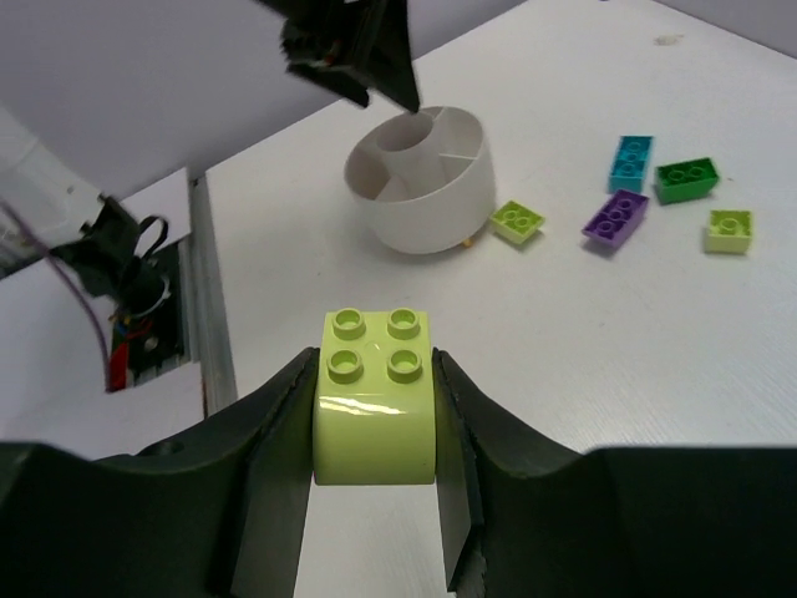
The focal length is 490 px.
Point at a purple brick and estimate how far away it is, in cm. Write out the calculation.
Pixel: (618, 218)
Endpoints: (604, 205), (634, 230)
Span in pixels = sqrt((634 - 604)**2 + (230 - 205)**2) = 39 px
Actual span ~ 3.7 cm
Depth = focal length * actual span / span in pixels = 490 * 3.7 / 39 = 46.5 cm
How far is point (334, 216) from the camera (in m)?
0.625
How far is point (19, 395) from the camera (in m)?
0.618
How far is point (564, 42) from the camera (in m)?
0.686
